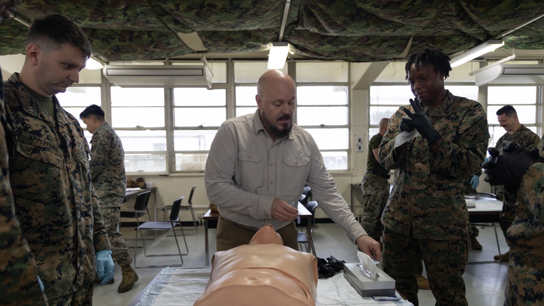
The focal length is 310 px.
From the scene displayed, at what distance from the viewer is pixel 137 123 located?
6.16 metres

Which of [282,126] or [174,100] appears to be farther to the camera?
[174,100]

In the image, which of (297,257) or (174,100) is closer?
(297,257)

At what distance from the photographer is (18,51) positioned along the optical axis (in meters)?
2.84

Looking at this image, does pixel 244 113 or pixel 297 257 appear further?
pixel 244 113

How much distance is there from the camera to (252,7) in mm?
2248

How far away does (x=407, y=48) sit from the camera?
295 centimetres

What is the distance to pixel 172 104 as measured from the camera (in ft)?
20.2

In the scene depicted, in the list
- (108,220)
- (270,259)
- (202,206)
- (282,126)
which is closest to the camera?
(270,259)

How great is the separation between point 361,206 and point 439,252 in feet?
15.5

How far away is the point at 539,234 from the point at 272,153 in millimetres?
1086

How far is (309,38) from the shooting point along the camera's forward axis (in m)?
2.92

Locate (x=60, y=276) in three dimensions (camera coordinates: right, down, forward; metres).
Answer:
(-0.75, 0.44, 1.11)

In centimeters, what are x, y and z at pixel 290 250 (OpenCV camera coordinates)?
(7, 34, 110)

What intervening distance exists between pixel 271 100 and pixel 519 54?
715cm

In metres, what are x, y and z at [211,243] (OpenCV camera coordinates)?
(-0.95, 1.40, 4.84)

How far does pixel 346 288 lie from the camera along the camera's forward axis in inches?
56.4

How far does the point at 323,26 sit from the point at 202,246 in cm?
353

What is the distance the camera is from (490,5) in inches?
87.5

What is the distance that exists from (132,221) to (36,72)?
17.7ft

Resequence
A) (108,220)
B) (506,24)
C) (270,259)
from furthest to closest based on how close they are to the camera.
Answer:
1. (108,220)
2. (506,24)
3. (270,259)

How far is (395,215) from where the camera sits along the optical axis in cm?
171

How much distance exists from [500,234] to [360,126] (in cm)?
301
